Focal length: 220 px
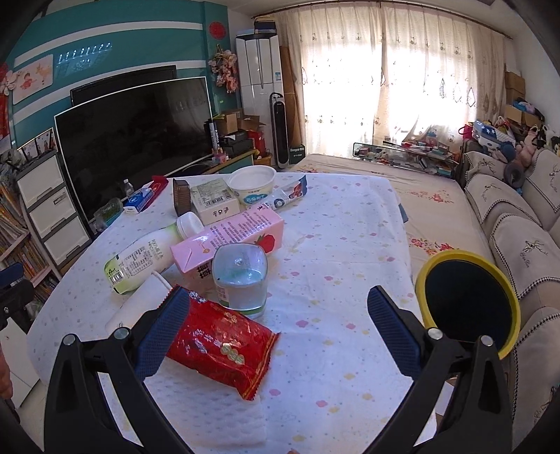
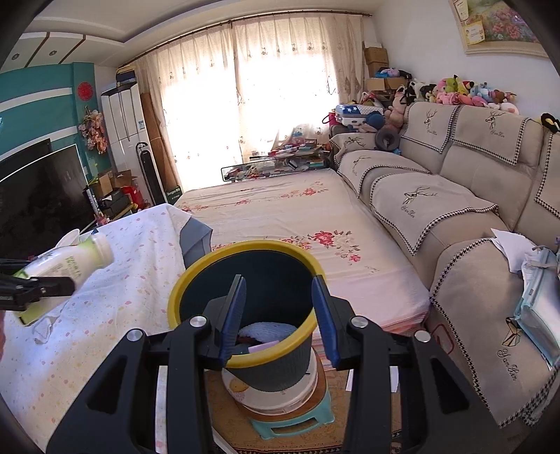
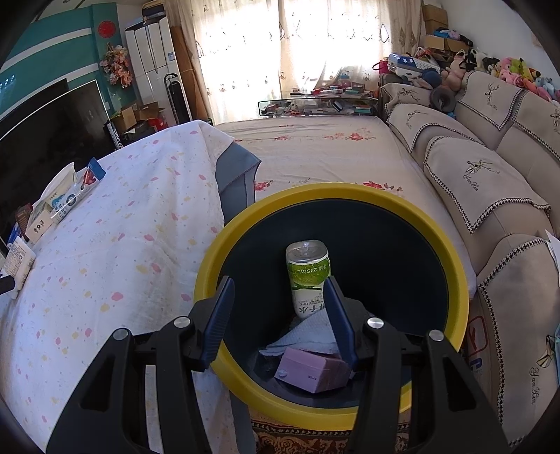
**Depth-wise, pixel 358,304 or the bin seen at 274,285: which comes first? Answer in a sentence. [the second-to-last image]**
The closer one is the bin seen at 274,285.

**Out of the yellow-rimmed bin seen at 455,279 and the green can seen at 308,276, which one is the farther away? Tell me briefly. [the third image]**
The green can, I'd say.

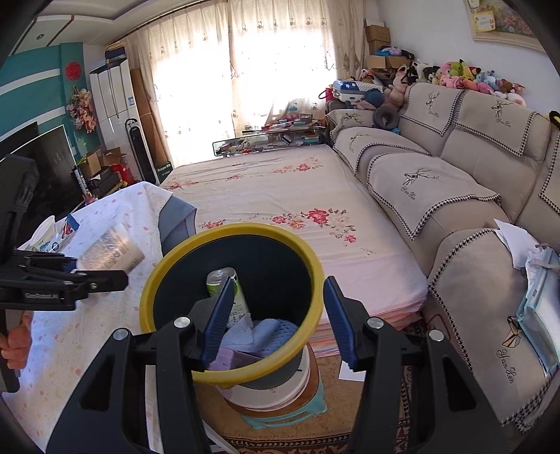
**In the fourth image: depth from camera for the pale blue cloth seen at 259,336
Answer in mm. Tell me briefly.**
Depth: 322 millimetres.

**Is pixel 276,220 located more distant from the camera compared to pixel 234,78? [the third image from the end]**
no

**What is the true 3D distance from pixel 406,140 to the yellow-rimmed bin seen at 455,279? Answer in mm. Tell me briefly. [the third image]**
Close to 1425 millimetres.

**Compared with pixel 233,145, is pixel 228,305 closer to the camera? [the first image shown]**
yes

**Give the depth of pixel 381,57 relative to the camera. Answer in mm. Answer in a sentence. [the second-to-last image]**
Its depth is about 1635 millimetres.

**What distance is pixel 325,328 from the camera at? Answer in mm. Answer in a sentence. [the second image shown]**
The camera is 82 millimetres from pixel 325,328.

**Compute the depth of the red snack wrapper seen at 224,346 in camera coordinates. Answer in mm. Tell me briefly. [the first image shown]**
Around 146 millimetres.

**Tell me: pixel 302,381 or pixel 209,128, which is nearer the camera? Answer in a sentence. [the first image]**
The closer one is pixel 302,381.

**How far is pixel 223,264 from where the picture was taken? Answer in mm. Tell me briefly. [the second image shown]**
Looks like 375 millimetres.

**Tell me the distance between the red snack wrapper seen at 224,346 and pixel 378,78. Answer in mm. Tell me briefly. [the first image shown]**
2850 millimetres

